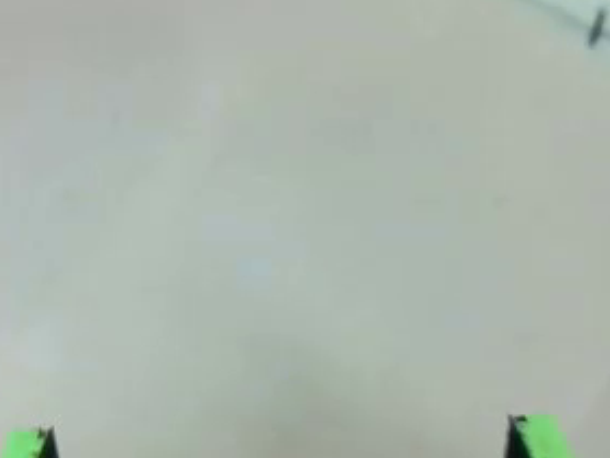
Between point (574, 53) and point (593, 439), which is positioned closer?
point (593, 439)

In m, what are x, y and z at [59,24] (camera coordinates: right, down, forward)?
(-0.116, -0.098, 0.355)

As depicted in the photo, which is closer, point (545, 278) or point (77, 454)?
point (77, 454)

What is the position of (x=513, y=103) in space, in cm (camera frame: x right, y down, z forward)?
(10.4, -6.2, 37.9)

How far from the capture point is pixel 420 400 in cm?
34.8

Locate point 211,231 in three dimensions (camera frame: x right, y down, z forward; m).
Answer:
(-0.041, 0.001, 0.348)

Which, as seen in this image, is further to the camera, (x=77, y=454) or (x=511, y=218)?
(x=511, y=218)

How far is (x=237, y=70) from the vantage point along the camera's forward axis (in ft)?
1.189

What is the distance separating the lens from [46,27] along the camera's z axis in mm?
354

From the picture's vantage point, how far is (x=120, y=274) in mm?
339

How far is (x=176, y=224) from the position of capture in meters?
0.347

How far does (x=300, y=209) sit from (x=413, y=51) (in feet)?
0.320

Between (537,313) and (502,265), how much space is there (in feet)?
0.093

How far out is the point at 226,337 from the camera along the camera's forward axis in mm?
341

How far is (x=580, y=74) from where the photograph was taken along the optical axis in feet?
1.272

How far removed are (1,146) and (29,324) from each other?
83mm

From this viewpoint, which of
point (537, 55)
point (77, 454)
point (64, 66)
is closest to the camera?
point (77, 454)

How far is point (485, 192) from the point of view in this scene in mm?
369

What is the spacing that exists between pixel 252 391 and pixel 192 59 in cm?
15.5

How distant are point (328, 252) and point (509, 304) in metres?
0.089

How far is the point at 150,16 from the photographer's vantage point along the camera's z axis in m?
0.361

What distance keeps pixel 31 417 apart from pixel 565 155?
281 millimetres

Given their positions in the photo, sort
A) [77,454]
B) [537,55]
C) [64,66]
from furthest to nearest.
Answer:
[537,55]
[64,66]
[77,454]
